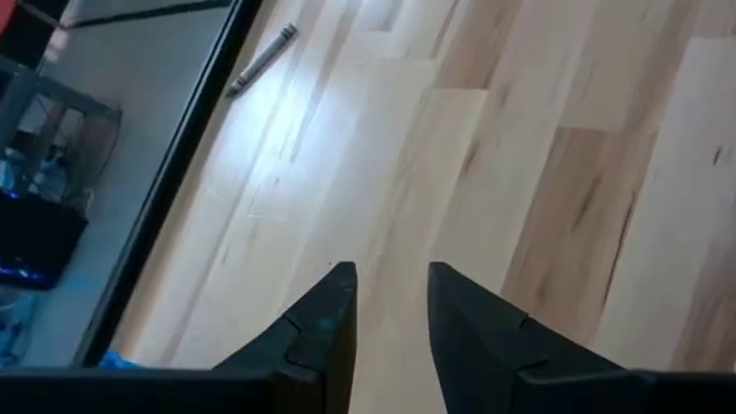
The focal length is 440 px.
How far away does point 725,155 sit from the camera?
182mm

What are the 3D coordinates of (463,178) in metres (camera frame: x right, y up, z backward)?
(0.053, 0.016, -0.246)

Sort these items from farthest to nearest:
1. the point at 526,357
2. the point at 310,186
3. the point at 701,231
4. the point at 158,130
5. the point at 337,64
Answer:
the point at 158,130
the point at 337,64
the point at 310,186
the point at 701,231
the point at 526,357

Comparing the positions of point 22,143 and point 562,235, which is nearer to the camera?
point 562,235

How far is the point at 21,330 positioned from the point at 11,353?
0.137 metres

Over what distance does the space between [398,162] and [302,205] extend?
0.079m

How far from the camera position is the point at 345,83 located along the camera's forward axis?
0.328 meters

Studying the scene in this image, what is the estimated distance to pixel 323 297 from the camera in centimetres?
8.2

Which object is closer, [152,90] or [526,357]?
[526,357]

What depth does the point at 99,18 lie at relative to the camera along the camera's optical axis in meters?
3.680

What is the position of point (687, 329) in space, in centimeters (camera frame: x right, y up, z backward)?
(12.3, -4.7, -17.0)

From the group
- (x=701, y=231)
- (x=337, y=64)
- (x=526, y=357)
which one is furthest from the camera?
(x=337, y=64)

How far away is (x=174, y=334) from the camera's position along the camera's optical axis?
0.345m

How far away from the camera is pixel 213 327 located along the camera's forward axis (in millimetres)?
322

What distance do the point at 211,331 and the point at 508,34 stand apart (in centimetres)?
28.5

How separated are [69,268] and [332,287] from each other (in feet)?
9.613

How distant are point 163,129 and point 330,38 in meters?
2.292

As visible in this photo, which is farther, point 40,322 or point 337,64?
point 40,322

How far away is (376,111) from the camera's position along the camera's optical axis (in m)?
0.300

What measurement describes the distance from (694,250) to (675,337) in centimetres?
3.5

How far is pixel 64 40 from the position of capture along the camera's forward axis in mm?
4075

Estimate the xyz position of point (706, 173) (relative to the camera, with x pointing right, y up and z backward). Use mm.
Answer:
(140, 14, -184)

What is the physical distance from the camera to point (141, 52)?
2.893 metres
